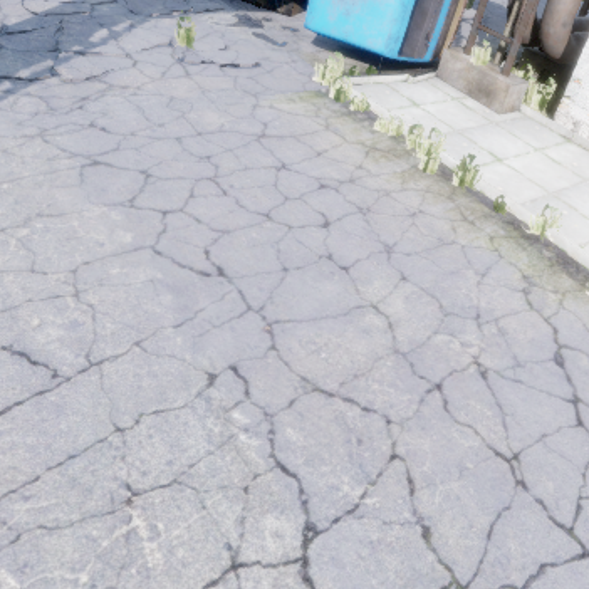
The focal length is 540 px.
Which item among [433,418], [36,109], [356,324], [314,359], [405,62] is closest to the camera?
[433,418]

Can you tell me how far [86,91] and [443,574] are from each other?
7427 millimetres

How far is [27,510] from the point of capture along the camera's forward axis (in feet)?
12.4

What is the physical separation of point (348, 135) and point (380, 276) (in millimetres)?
3134

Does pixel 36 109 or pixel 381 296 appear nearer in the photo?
pixel 381 296

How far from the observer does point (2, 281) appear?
5.11 meters

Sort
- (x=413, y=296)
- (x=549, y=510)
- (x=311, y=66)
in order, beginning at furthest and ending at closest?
(x=311, y=66) → (x=413, y=296) → (x=549, y=510)

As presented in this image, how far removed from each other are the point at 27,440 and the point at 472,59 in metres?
9.15

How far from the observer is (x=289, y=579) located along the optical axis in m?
3.60

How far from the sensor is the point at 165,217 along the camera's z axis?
5.99 m

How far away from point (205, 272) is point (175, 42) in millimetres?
6048

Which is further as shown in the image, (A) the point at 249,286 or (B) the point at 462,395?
(A) the point at 249,286

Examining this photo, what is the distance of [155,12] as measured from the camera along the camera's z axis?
10613 millimetres

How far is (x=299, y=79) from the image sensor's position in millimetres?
9157

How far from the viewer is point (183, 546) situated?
3.70m

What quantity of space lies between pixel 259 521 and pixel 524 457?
2.12 m

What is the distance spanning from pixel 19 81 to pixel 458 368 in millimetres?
7108

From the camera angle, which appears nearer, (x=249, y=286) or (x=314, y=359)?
(x=314, y=359)

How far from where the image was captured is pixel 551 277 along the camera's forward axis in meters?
5.97

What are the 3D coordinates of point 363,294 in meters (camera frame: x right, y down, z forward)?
(0.72, -0.02, 5.45)

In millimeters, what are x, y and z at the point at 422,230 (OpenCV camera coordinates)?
(1571, -790, 6342)

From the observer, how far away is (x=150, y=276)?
5.34 metres

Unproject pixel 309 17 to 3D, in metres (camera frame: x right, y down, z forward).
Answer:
(0.28, -5.09, 9.30)
